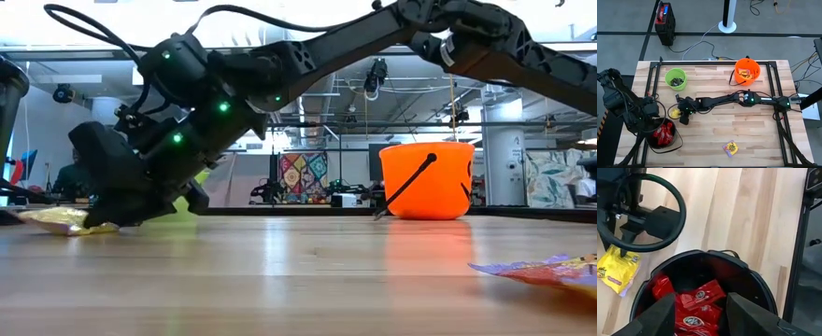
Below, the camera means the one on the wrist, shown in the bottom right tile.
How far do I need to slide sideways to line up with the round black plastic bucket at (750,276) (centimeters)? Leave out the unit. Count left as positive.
-8
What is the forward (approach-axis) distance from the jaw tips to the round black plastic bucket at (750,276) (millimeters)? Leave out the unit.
143
